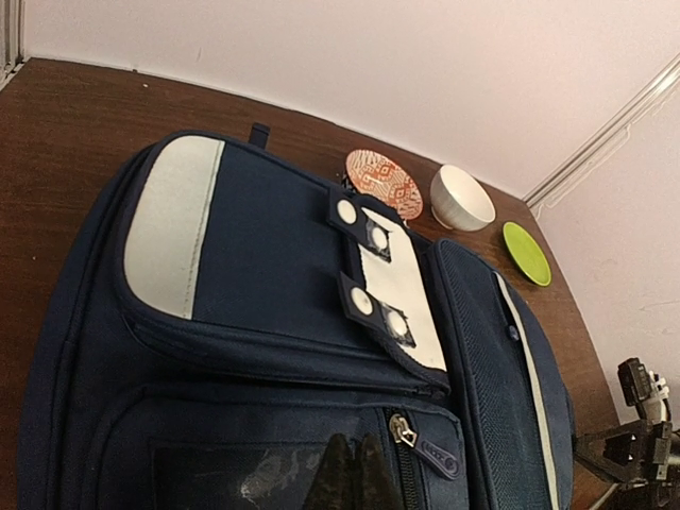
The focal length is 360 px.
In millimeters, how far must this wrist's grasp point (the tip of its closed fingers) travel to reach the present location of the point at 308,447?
43

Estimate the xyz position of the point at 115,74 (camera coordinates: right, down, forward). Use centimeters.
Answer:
(-33.1, -26.9, 38.2)

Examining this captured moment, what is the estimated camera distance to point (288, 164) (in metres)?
0.21

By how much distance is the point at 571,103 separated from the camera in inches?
25.08

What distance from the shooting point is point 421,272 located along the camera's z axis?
245 mm

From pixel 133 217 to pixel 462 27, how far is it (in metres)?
0.57

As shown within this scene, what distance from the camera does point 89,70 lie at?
0.36m

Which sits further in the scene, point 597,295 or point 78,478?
point 597,295

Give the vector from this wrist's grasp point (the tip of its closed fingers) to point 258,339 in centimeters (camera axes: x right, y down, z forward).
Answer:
(-3.7, -2.3, 4.4)

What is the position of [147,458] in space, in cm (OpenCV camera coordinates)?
(-6.7, 6.5, 9.5)

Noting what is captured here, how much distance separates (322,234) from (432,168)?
1.789 ft

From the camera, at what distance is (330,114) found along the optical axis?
0.59 metres

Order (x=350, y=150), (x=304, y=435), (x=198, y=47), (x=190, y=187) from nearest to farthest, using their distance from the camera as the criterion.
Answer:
1. (x=304, y=435)
2. (x=190, y=187)
3. (x=198, y=47)
4. (x=350, y=150)

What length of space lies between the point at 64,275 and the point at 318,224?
0.13m

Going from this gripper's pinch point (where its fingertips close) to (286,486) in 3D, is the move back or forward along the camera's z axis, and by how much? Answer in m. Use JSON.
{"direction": "forward", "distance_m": 0.021}

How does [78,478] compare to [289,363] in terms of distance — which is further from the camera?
[289,363]

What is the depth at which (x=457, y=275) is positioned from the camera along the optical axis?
247 millimetres

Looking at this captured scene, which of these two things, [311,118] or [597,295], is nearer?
[311,118]

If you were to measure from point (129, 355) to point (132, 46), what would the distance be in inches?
20.18

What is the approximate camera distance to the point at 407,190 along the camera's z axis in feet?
1.59

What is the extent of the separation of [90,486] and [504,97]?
2.539ft

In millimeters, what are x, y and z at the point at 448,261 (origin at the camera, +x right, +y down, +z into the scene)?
(73, -2, 254)

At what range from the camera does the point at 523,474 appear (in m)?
0.18

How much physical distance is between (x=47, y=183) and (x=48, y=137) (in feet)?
0.24

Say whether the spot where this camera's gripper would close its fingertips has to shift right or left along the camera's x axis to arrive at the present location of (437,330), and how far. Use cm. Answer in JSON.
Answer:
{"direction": "right", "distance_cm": 5.5}

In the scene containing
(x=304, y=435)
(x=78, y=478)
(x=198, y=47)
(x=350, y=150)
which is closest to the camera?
(x=78, y=478)

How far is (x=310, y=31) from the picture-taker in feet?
1.48
